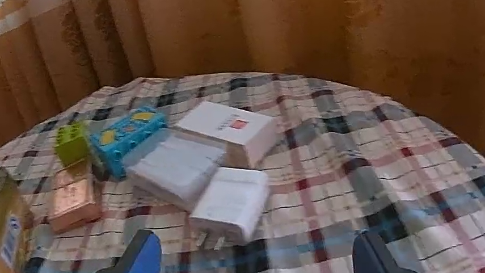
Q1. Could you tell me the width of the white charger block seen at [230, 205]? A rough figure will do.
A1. I'd say 4 centimeters.

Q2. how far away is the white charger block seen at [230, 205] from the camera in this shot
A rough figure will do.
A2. 21 centimeters or so.

